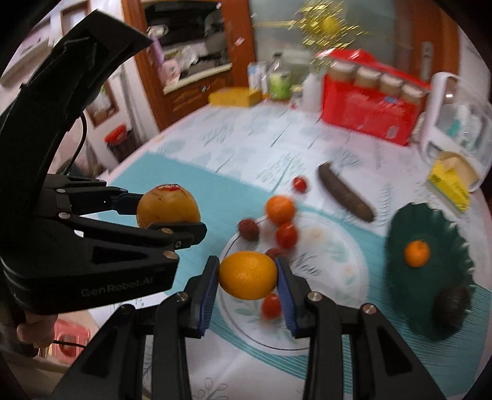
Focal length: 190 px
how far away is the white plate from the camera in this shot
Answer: 22.8cm
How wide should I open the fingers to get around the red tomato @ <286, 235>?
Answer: 2.8cm
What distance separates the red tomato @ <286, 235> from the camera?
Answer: 23.0cm
